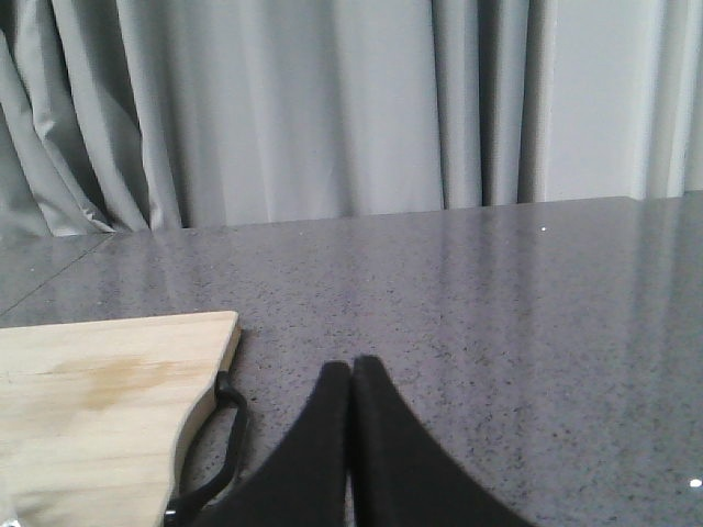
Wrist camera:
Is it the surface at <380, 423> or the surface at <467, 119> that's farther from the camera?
The surface at <467, 119>
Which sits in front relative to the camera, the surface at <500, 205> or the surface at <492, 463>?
The surface at <492, 463>
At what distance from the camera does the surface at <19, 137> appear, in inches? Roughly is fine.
26in
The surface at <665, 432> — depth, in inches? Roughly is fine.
11in
